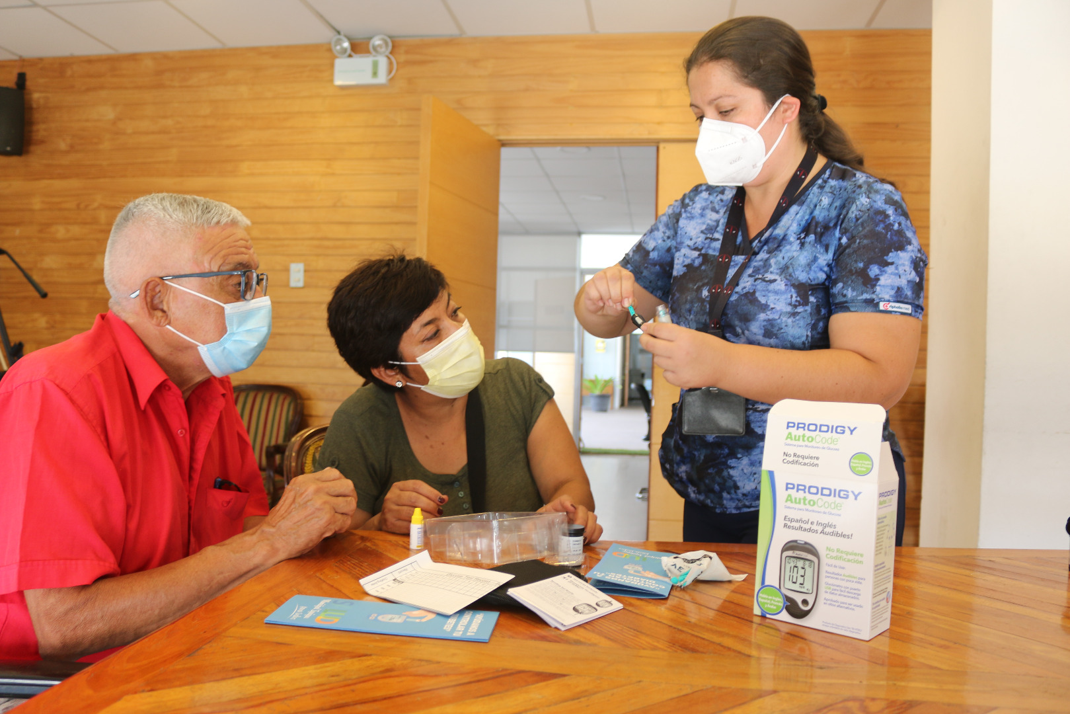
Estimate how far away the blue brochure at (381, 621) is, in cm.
87.7
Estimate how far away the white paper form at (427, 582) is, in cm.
99.8
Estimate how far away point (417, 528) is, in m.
1.246
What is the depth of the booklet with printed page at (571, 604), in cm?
94.0
